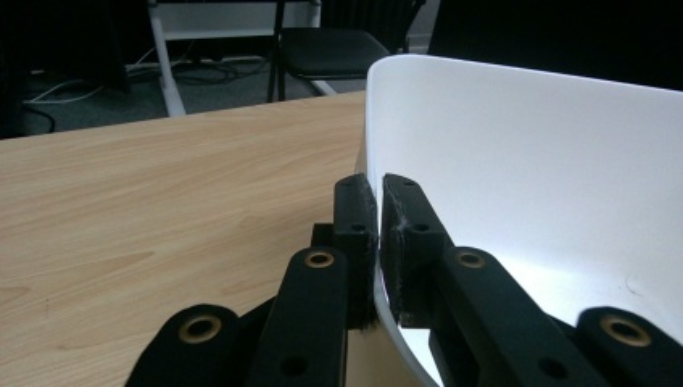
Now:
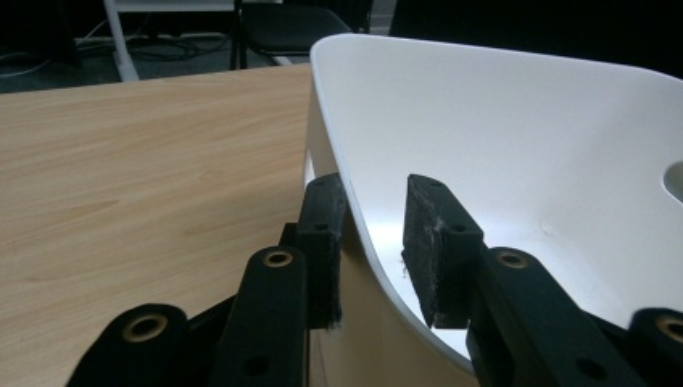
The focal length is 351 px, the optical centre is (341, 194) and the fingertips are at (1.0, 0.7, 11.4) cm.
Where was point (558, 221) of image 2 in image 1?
[647, 279]
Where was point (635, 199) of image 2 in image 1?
out of view
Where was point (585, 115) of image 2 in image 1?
out of view
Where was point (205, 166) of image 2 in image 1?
[245, 212]
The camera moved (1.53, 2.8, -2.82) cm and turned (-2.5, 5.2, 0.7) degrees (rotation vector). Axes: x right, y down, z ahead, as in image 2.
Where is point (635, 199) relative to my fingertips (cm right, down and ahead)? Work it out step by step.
Match in image 1: out of view, so can't triangulate
Depth ~ 23.7 cm
Right of the camera ~ 20.1 cm
Down from the camera ~ 0.3 cm
From the fingertips = (right, down, depth) - fingertips = (20.1, 0.3, 23.7) - (1.0, 0.7, 11.4) = (19.1, -0.4, 12.3) cm
Between the fingers? no
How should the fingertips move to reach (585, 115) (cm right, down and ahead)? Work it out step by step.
Match in image 1: out of view, so can't triangulate
Depth ~ 25.1 cm
Right of the camera ~ 17.6 cm
Down from the camera ~ -5.7 cm
From the fingertips = (right, down, depth) - fingertips = (17.6, -5.7, 25.1) - (1.0, 0.7, 11.4) = (16.6, -6.4, 13.7) cm
Between the fingers? no
